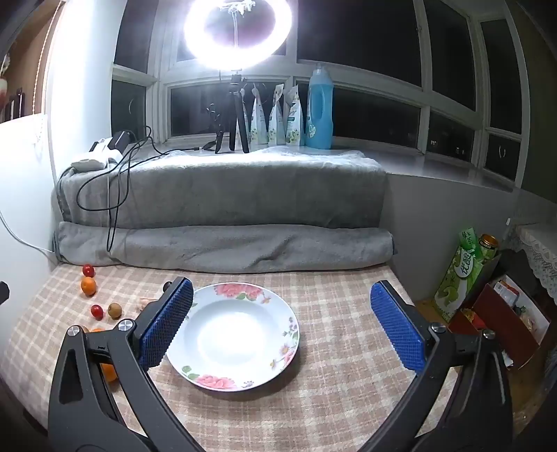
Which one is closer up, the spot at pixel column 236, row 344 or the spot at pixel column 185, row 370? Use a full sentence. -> Out of the spot at pixel column 236, row 344 and the spot at pixel column 185, row 370, closest to the camera is the spot at pixel column 185, row 370.
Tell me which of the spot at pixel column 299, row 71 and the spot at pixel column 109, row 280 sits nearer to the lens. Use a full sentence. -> For the spot at pixel column 299, row 71 versus the spot at pixel column 109, row 280, closer to the camera is the spot at pixel column 109, row 280.
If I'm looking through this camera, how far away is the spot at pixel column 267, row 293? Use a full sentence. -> From the lens, the spot at pixel column 267, row 293 is about 12.0 in away.
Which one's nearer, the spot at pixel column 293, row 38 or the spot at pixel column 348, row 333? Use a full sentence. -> The spot at pixel column 293, row 38 and the spot at pixel column 348, row 333 differ in depth, and the closer of them is the spot at pixel column 348, row 333.
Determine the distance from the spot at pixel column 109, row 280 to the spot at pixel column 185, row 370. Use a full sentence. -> As the crow flies, the spot at pixel column 109, row 280 to the spot at pixel column 185, row 370 is 11.3 in.
